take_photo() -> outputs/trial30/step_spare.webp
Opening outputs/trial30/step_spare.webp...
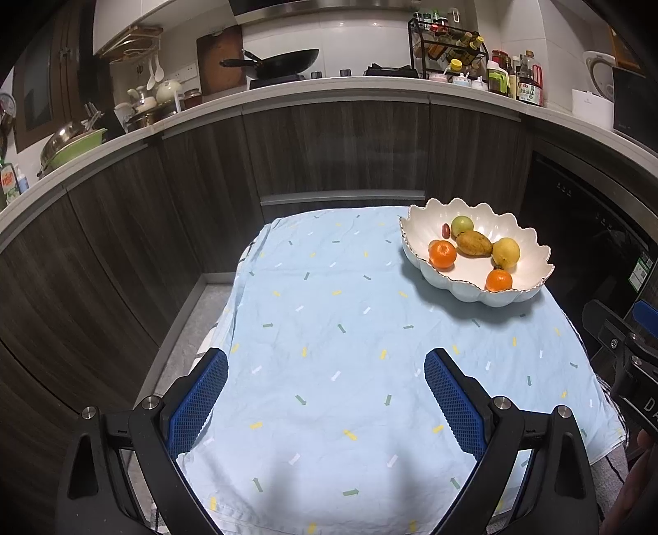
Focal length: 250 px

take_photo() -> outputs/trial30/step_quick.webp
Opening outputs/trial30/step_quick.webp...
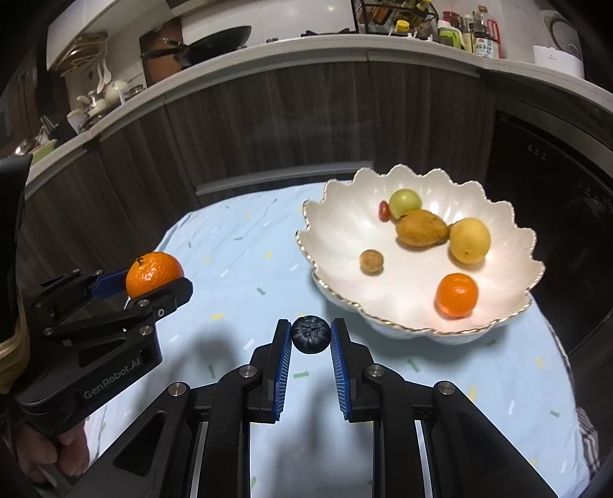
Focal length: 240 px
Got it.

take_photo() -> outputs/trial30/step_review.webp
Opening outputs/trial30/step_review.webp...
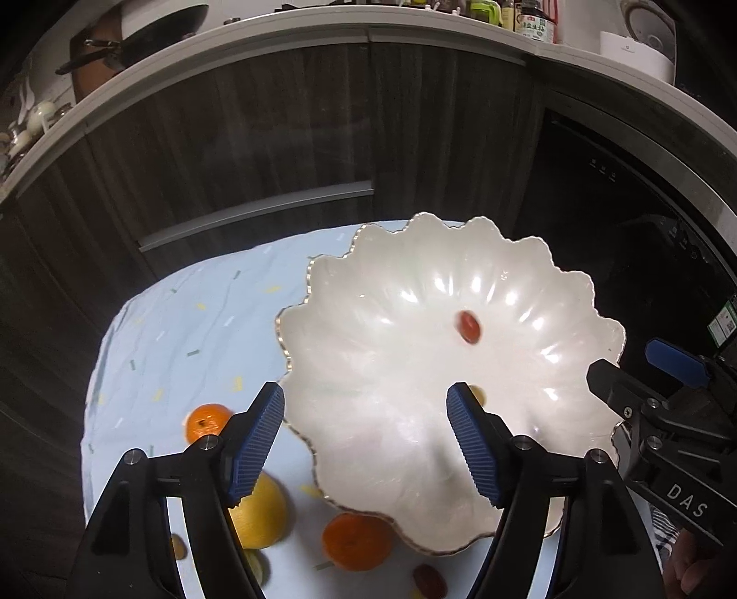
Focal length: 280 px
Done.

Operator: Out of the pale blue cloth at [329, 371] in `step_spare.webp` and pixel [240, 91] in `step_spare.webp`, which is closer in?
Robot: the pale blue cloth at [329, 371] in `step_spare.webp`
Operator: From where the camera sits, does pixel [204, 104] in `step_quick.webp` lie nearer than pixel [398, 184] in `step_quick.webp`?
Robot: no
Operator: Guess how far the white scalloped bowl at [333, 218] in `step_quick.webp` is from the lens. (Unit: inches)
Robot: approximately 12.0 inches
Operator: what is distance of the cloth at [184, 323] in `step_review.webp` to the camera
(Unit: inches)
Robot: approximately 11.1 inches
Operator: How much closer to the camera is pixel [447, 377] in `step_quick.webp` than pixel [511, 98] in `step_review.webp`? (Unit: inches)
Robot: 10.7 inches
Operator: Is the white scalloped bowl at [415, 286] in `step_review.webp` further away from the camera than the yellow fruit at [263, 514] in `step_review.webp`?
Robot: yes
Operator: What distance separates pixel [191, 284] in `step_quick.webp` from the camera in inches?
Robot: approximately 6.0 inches
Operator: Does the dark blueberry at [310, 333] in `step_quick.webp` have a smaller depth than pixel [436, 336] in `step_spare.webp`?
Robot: yes
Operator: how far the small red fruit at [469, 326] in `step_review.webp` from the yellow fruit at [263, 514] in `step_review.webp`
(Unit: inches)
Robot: approximately 9.3 inches
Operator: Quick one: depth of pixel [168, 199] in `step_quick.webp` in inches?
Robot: approximately 28.9 inches
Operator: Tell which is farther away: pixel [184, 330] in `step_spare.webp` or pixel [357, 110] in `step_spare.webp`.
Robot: pixel [184, 330] in `step_spare.webp`
